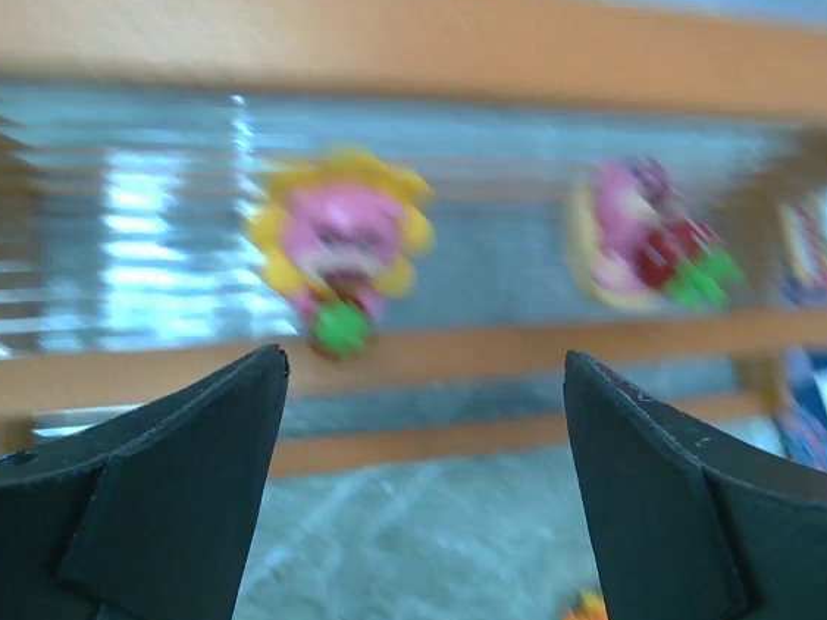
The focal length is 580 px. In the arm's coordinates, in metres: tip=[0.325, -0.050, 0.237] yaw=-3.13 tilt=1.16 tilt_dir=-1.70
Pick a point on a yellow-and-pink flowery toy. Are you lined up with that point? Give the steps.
Yellow-and-pink flowery toy: at (341, 246)
Going straight down, the gripper lands at: (373, 383)
Gap right in the image ≈ -0.021 m
Gap up in the image ≈ 0.036 m
Image right, in the arm's axes = (cos(yaw), sin(yaw)) = (cos(-3.13), sin(-3.13)) = (-1.000, -0.012)
Image up, in the arm's axes = (-sin(yaw), cos(yaw)) = (0.012, -1.000)
Move = gap right × image right + gap up × image up = -0.021 × (-1.000, -0.012) + 0.036 × (0.012, -1.000) = (0.021, -0.036) m
Goal = tip + move = (0.325, -0.050) + (0.021, -0.036) = (0.346, -0.086) m
Distance to move = √(0.021² + (-0.036)²) = 0.042 m
Lined up (within 0.02 m)? 0.042 ≥ 0.02, so no
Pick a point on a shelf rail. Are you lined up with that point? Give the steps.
Shelf rail: at (422, 31)
Going straight down, the gripper lands at: (373, 383)
Gap right in the image ≈ -0.022 m (as if seen from straight overhead; perspective puts the point's pixel right of the landing spot)
Gap up in the image ≈ 0.042 m
Image right, in the arm's axes = (cos(yaw), sin(yaw)) = (cos(-3.13), sin(-3.13)) = (-1.000, -0.012)
Image up, in the arm's axes = (-sin(yaw), cos(yaw)) = (0.012, -1.000)
Move = gap right × image right + gap up × image up = -0.022 × (-1.000, -0.012) + 0.042 × (0.012, -1.000) = (0.023, -0.042) m
Goal = tip + move = (0.325, -0.050) + (0.023, -0.042) = (0.348, -0.092) m
Distance to move = √(0.023² + (-0.042)²) = 0.048 m
Lined up (within 0.02 m)? 0.048 ≥ 0.02, so no
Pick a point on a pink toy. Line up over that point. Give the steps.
Pink toy: at (648, 238)
Going straight down, the gripper lands at: (373, 383)
Gap right in the image ≈ 0.092 m
Gap up in the image ≈ 0.054 m
Image right, in the arm's axes = (cos(yaw), sin(yaw)) = (cos(-3.13), sin(-3.13)) = (-1.000, -0.012)
Image up, in the arm's axes = (-sin(yaw), cos(yaw)) = (0.012, -1.000)
Move = gap right × image right + gap up × image up = 0.092 × (-1.000, -0.012) + 0.054 × (0.012, -1.000) = (-0.091, -0.055) m
Goal = tip + move = (0.325, -0.050) + (-0.091, -0.055) = (0.234, -0.105) m
Distance to move = √((-0.091)² + (-0.055)²) = 0.106 m
Lined up to begin with (within 0.02 m)? 0.106 ≥ 0.02, so no
